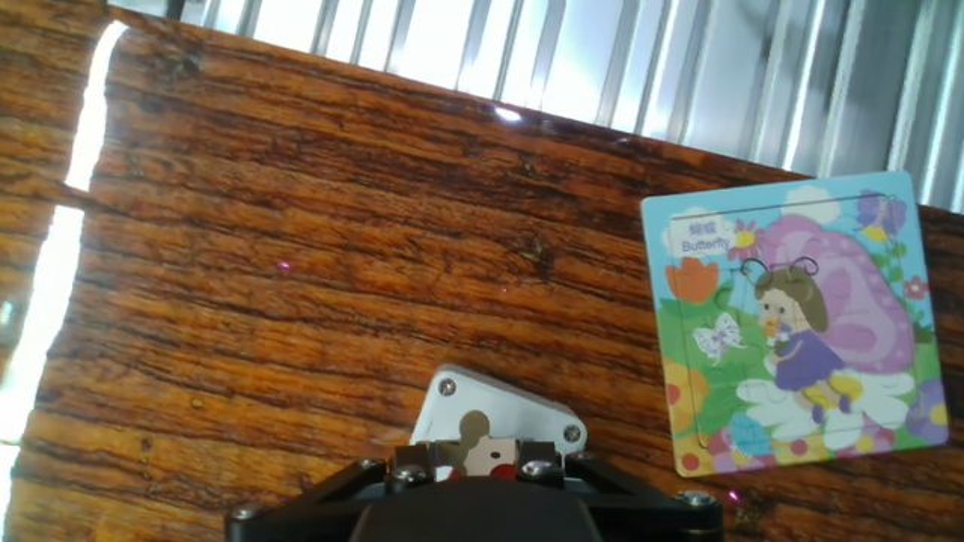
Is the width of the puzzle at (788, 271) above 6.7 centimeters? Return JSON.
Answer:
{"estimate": true}
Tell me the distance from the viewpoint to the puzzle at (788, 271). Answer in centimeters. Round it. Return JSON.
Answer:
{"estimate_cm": 37}
